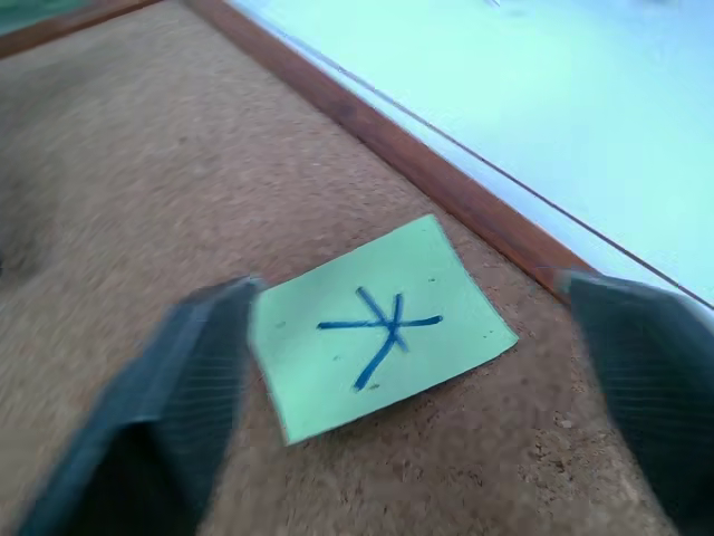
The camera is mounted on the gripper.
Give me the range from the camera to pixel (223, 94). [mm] 209 mm from the camera.
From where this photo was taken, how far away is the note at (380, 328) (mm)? Looks like 132 mm.
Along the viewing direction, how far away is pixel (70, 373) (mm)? Roughly 134 mm from the viewpoint.
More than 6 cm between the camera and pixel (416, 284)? yes
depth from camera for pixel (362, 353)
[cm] Around 12.7 cm.
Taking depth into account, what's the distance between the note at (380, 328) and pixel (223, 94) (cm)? Close to 14.5 cm.
